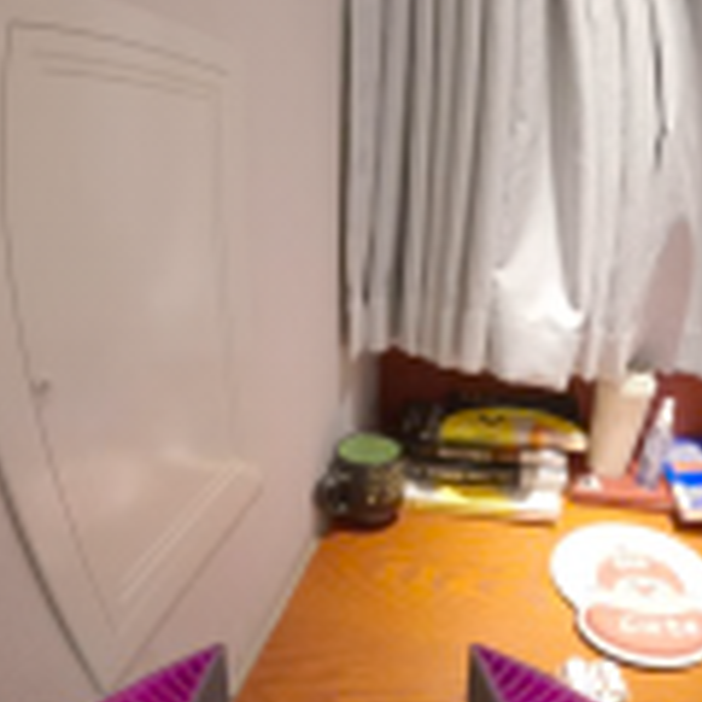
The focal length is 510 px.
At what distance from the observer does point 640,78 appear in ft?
1.580

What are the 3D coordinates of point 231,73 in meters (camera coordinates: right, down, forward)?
(-0.081, -0.203, 0.318)

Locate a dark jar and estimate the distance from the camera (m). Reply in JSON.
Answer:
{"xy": [365, 482], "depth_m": 0.581}

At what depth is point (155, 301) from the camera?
10.64 inches

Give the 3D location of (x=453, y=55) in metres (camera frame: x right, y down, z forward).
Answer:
(0.119, -0.358, 0.521)

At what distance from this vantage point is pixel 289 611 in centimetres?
47.4

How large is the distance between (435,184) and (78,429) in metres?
0.484

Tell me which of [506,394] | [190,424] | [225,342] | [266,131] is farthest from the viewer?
[506,394]

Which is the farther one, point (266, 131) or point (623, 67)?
point (623, 67)

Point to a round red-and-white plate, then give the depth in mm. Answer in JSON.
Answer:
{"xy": [646, 593], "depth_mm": 458}

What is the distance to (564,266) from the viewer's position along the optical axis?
1.794ft

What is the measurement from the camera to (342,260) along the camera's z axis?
0.621 m

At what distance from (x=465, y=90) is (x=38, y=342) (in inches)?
20.52

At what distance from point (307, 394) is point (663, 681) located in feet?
1.561

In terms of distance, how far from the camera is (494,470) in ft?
2.126

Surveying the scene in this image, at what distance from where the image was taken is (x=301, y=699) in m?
0.367

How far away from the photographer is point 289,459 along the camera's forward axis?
0.496 m

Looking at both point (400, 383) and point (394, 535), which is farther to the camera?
point (400, 383)

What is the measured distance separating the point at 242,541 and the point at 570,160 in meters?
0.525

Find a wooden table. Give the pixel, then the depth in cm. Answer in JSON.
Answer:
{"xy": [418, 623], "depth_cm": 45.5}

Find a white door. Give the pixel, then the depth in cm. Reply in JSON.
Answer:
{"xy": [125, 301], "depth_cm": 24.6}
